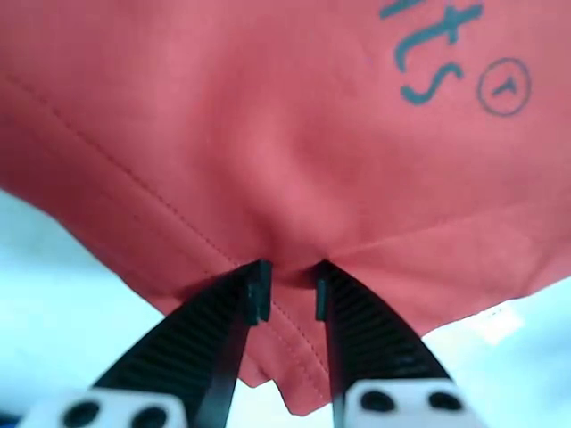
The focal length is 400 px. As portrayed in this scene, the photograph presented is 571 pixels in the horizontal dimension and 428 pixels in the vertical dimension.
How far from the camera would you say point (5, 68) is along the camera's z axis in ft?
0.324

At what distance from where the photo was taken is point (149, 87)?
0.346ft

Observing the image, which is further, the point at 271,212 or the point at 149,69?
the point at 271,212

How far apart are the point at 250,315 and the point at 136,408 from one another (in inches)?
1.97

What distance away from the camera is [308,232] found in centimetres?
13.3

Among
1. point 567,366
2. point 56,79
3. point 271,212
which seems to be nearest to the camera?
point 56,79

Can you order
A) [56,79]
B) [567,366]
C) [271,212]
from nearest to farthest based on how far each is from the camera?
[56,79], [271,212], [567,366]

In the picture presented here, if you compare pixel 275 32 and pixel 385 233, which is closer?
pixel 275 32

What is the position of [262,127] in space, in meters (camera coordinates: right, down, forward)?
(-0.007, -0.025, 0.118)

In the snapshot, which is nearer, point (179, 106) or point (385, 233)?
point (179, 106)

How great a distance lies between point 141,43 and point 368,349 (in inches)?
3.60

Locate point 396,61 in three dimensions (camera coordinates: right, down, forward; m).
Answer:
(0.032, -0.044, 0.118)

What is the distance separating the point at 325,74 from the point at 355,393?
0.277ft

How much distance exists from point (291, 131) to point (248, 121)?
13 mm

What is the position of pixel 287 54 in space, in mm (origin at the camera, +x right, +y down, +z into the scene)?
(0, -44, 112)

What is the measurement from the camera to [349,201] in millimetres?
135

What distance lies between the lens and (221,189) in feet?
0.403

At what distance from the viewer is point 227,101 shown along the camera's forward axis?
113mm

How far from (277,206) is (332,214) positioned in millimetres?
20

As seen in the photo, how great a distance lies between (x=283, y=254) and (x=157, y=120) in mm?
59

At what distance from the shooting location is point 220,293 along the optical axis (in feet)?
0.366

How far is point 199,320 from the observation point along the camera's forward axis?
10.0 centimetres

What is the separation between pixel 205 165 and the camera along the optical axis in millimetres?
118
